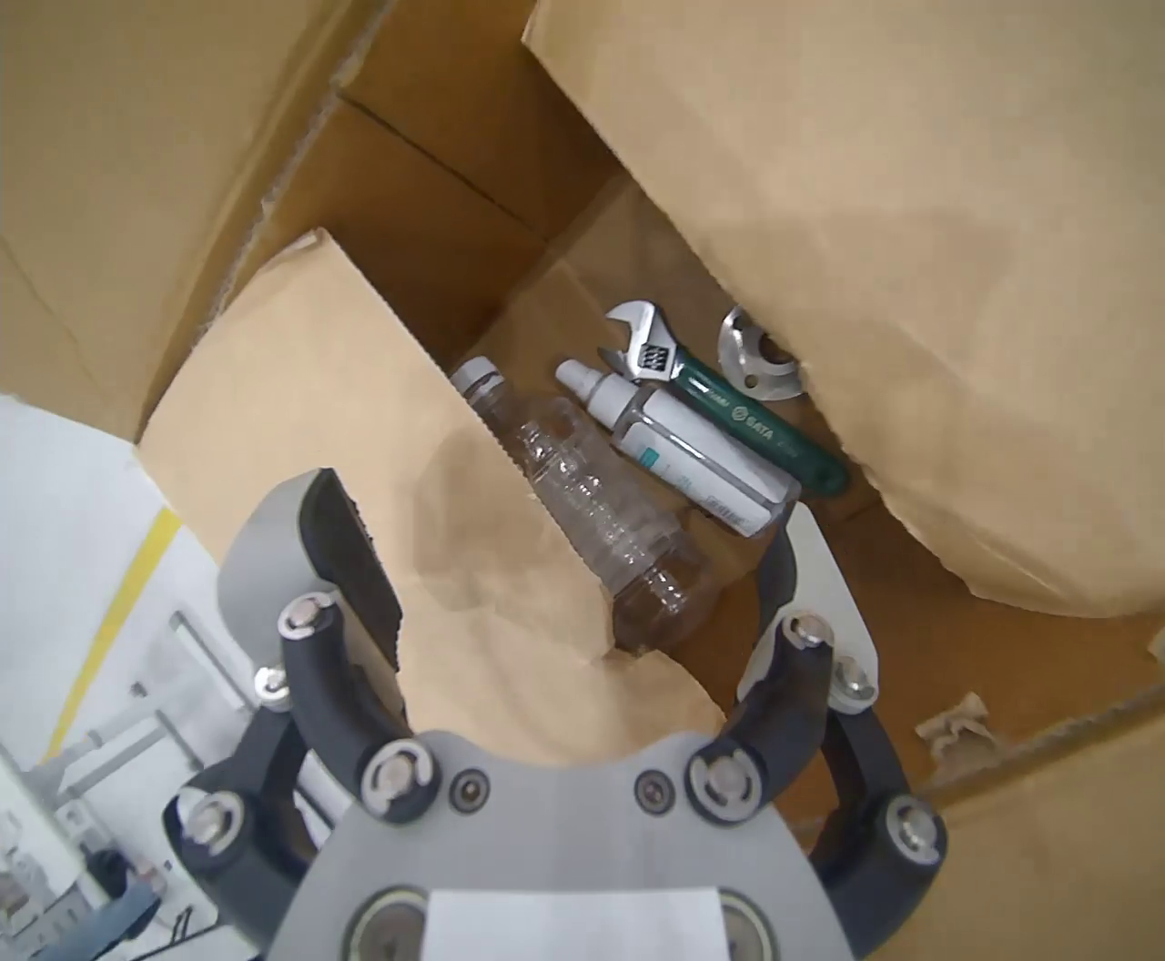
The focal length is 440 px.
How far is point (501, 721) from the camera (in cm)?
14.7
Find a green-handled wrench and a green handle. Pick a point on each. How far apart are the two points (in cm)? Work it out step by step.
Green-handled wrench: at (653, 355), depth ≈ 22.3 cm
Green handle: at (750, 421), depth ≈ 21.3 cm
Gap in the image plane ≈ 5.8 cm
Depth gap = 22.3 - 21.3 = 1.0 cm
Total distance = √(gap in the image plane² + depth gap²) = √(5.8² + 1.0²) = 5.9 cm
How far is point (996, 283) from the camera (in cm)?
8.5
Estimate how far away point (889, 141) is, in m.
0.086
